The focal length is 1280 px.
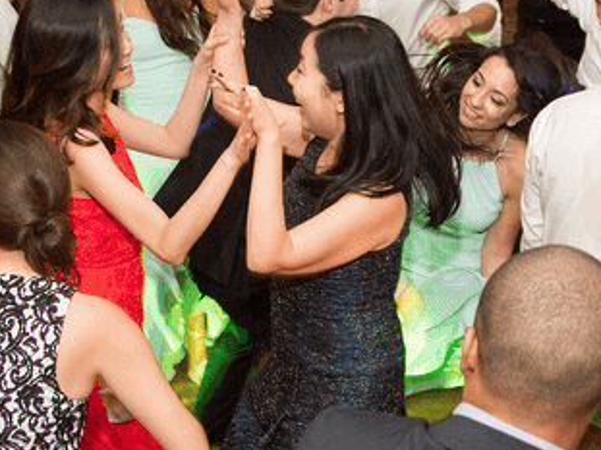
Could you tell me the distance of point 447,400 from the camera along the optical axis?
13.3ft

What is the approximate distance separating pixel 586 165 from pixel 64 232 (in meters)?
1.05

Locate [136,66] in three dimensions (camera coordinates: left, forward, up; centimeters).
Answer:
(47, 380, 45)

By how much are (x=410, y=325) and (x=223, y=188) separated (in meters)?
1.28

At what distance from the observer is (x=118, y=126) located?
3.14m

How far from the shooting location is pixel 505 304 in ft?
4.71

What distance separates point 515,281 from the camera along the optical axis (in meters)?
1.47

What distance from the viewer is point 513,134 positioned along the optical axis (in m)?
3.11

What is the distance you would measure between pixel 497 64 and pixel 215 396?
1.08m

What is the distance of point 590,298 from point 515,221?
1.59 metres

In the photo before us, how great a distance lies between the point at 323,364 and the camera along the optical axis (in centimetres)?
247

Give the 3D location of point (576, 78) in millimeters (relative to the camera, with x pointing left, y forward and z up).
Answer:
(-874, 4013, 463)

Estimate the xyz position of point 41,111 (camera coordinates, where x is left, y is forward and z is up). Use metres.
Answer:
(0.52, 2.70, 0.23)

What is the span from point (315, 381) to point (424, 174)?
0.45m

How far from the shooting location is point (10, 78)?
278cm

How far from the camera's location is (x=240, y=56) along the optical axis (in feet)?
9.63

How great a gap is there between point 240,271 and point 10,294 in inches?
49.0

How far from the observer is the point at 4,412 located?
182 centimetres
